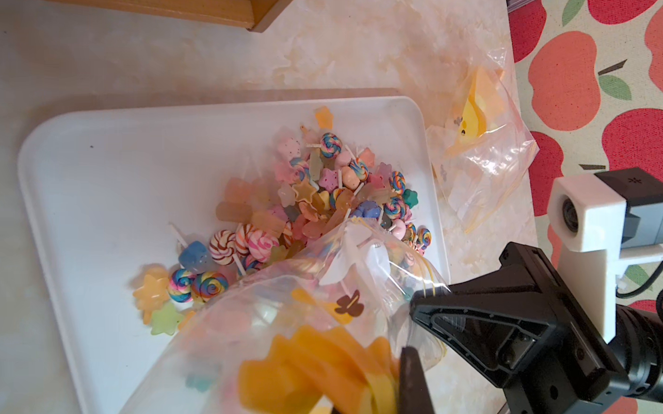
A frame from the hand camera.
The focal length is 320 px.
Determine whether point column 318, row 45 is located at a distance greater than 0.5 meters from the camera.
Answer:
no
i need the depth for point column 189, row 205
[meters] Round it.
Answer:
0.26 meters
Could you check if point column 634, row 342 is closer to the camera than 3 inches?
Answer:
no
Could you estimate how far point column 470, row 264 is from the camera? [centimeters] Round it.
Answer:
49 centimeters
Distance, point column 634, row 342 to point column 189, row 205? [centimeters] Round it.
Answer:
31 centimeters
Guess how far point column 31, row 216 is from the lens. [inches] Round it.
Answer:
9 inches
